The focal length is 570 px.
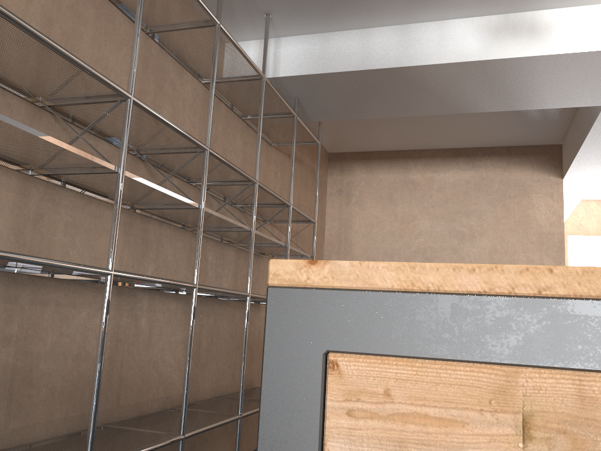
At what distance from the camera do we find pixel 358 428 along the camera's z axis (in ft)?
1.51

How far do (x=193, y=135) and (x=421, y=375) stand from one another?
272 centimetres

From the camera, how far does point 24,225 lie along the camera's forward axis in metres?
1.89

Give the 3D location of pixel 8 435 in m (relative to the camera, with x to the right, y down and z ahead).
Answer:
(-0.94, 0.68, 1.84)

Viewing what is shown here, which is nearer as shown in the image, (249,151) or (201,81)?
(201,81)

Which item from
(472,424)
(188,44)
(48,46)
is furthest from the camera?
(188,44)

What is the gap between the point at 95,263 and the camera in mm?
2248

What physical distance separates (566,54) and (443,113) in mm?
949

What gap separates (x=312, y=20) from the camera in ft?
10.1

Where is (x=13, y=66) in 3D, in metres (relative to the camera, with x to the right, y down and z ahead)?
(-0.84, -0.47, 1.66)

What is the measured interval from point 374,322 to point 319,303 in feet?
0.16

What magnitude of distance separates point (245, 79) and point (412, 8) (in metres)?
0.94

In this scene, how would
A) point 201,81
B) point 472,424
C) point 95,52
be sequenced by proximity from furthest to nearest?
1. point 201,81
2. point 95,52
3. point 472,424

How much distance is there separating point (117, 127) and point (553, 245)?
13.4 ft

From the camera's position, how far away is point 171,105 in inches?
110

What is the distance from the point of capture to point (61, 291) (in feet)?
6.77

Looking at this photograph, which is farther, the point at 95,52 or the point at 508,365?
the point at 95,52

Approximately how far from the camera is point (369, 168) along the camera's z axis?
5612mm

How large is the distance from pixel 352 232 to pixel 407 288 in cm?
509

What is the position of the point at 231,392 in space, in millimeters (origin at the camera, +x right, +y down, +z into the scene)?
(-426, 1023, 3501)

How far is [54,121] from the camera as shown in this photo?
203 cm

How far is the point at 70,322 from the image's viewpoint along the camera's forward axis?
83.1 inches

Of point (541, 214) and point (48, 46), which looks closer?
point (48, 46)
